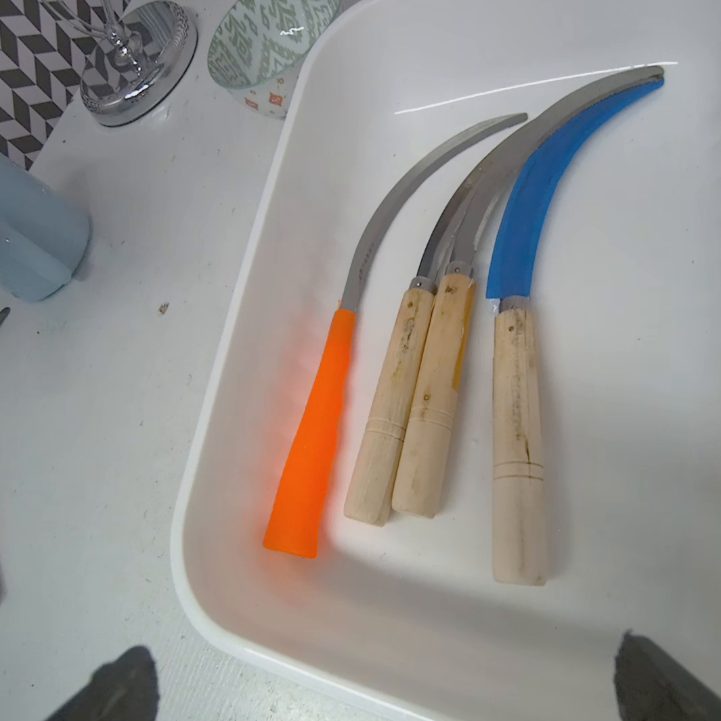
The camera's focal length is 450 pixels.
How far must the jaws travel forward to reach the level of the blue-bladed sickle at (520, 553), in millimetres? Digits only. 87
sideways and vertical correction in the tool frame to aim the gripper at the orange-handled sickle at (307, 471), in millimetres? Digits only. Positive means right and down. [-27, 60]
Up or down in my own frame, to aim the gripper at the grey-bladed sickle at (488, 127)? up
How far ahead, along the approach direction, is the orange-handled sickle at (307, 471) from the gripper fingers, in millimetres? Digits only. 153
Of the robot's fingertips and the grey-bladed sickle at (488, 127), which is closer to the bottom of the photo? the robot's fingertips
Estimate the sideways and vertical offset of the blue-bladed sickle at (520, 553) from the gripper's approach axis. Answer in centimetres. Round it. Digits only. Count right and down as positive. [7, 5]
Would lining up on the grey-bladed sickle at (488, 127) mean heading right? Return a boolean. true
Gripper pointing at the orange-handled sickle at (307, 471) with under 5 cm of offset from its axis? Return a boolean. false
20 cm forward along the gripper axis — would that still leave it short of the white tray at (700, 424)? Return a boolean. false
